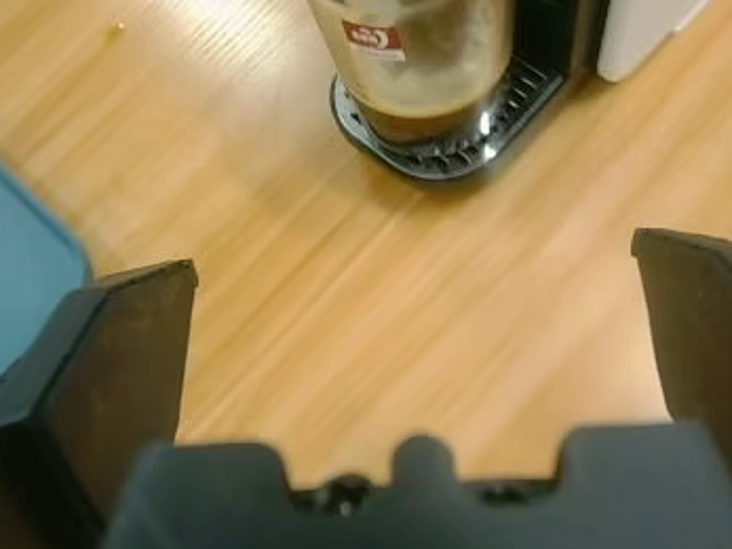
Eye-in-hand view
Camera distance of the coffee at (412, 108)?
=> It's 22.3 cm away.
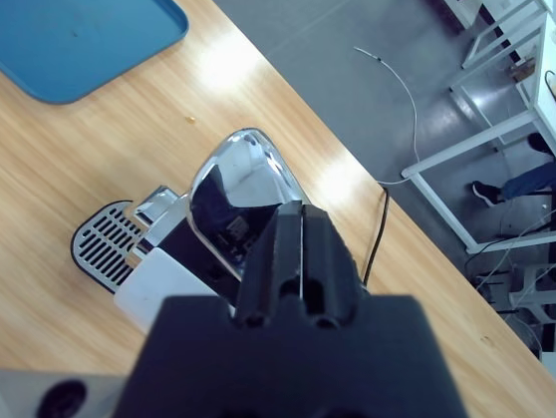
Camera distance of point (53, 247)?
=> It's 28.8 cm away.
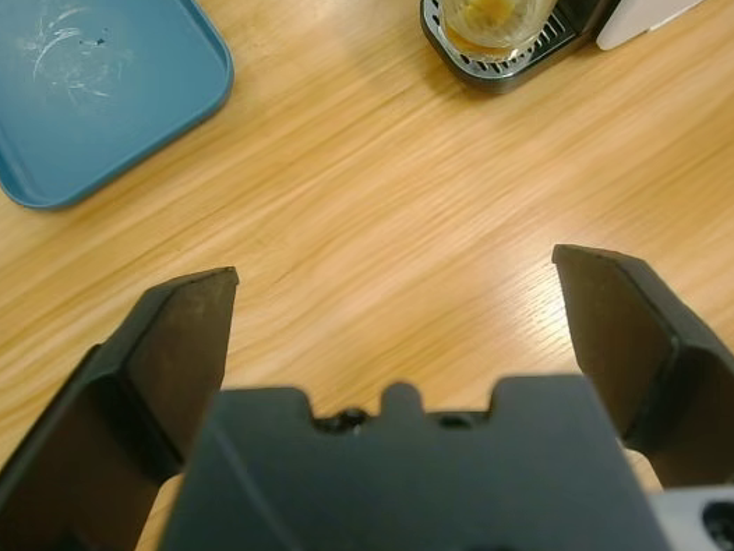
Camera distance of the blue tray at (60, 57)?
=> It's 29.9 cm away.
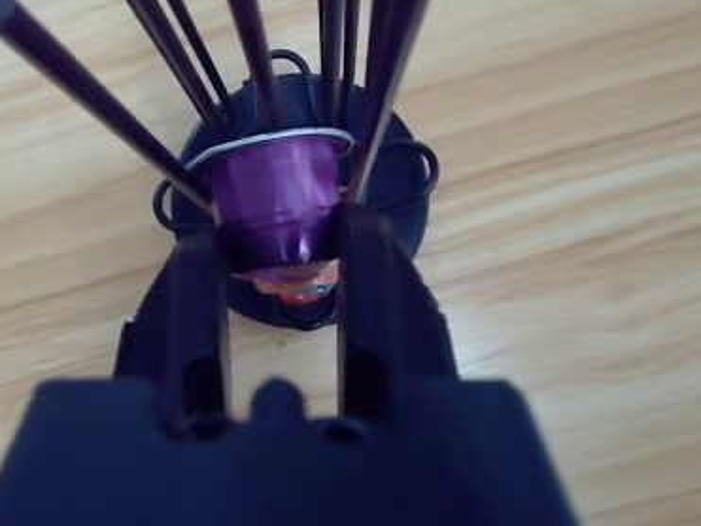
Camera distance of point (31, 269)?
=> It's 23.9 cm away.
